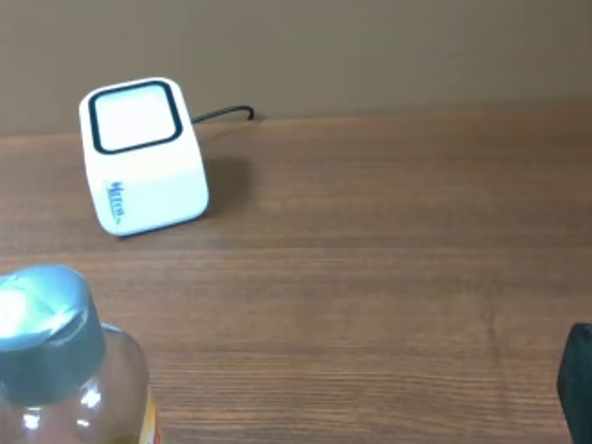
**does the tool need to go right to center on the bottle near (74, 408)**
No.

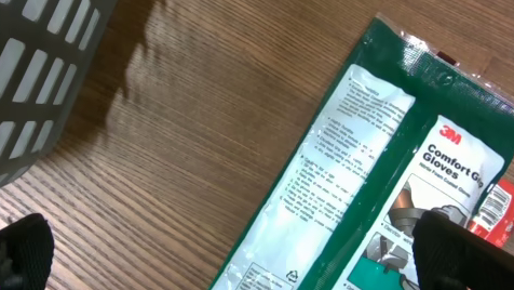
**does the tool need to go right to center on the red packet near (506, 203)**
Yes.

